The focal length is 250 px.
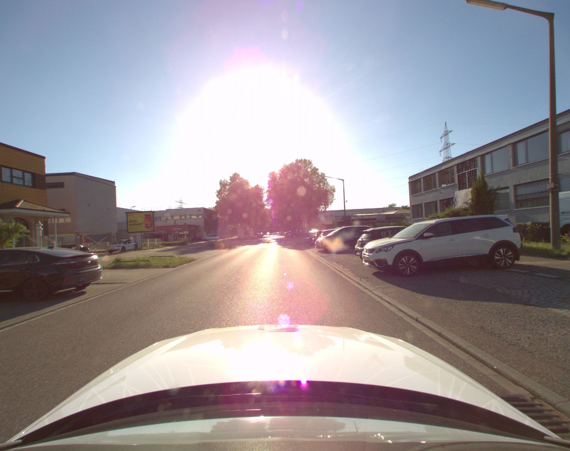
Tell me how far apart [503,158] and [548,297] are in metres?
23.6

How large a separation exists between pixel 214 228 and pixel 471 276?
7194 centimetres

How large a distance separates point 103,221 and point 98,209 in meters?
1.79

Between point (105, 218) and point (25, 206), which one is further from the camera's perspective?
point (105, 218)

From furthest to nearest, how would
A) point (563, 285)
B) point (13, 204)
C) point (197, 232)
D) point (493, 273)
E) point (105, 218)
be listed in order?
point (197, 232)
point (105, 218)
point (13, 204)
point (493, 273)
point (563, 285)

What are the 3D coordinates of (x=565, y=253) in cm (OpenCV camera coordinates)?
(928, 93, 857)

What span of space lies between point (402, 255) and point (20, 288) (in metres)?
10.8

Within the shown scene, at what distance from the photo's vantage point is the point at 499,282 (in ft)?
20.2

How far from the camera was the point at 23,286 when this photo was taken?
248 inches

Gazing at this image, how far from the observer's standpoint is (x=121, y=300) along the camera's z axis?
20.3 feet

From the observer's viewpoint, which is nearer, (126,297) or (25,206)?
(126,297)

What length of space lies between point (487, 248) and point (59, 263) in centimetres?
1230

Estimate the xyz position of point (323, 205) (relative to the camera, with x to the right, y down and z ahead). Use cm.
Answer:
(1008, -501, 6526)

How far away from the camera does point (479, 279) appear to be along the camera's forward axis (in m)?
6.56

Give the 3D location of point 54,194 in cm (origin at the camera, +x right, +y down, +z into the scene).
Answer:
(-2718, -358, 2780)

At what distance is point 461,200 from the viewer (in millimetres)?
24641

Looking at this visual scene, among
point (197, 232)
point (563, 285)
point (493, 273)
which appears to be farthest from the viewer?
point (197, 232)

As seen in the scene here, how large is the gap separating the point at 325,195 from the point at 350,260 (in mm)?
54670

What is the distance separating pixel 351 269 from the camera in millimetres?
9484

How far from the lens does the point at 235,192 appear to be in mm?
69615

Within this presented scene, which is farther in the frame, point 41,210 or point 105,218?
point 105,218

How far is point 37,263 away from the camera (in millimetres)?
6532

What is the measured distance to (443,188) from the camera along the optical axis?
2725 centimetres
